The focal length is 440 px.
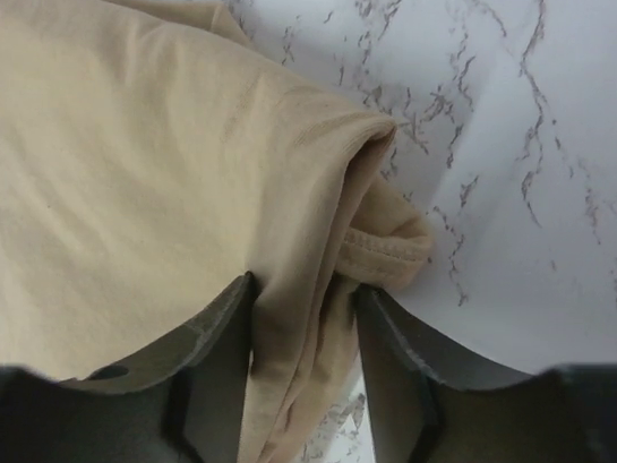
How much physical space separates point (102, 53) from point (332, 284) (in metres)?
0.11

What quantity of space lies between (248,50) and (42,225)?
133 millimetres

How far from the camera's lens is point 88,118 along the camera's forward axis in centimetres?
16.9

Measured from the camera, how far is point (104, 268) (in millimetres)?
188

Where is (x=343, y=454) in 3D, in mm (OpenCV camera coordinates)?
(14, 89, 177)

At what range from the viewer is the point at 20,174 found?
0.20 metres

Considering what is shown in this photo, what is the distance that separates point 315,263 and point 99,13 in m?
0.12

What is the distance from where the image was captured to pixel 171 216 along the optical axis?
6.52 inches

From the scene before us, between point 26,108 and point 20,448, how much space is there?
19.6 centimetres

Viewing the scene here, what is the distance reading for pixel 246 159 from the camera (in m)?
0.14

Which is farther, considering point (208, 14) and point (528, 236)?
point (208, 14)

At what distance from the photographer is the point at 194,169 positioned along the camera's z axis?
6.01 inches

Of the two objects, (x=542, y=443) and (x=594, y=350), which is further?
(x=594, y=350)

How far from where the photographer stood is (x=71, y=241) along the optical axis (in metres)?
0.19

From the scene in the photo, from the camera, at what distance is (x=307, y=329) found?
13.3 centimetres

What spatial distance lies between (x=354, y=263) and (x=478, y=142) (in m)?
0.05

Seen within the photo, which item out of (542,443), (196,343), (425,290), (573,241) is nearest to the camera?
(542,443)

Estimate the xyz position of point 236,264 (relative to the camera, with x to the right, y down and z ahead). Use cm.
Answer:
(-2.5, 1.1, 15.6)

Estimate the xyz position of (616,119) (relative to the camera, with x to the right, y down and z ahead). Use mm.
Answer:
(76, -28, 107)

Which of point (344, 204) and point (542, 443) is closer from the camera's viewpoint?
point (542, 443)

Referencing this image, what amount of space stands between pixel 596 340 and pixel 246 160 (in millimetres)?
113

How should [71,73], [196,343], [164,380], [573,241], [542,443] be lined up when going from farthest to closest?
[71,73], [573,241], [196,343], [164,380], [542,443]

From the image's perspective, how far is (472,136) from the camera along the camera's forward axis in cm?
12.4
